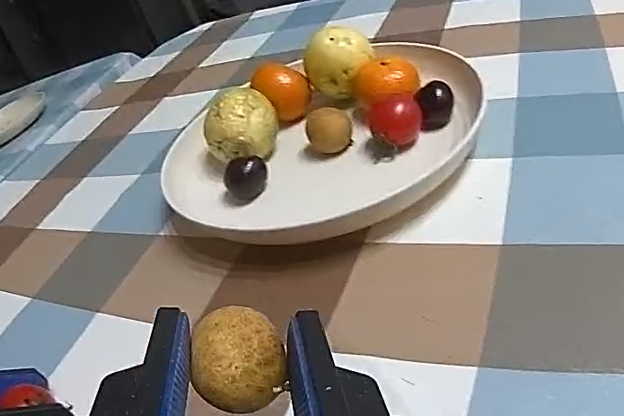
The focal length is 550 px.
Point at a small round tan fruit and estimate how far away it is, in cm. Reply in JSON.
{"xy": [240, 358], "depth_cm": 12.5}
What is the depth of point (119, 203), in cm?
39.7
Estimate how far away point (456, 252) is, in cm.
23.4
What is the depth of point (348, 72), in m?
0.348
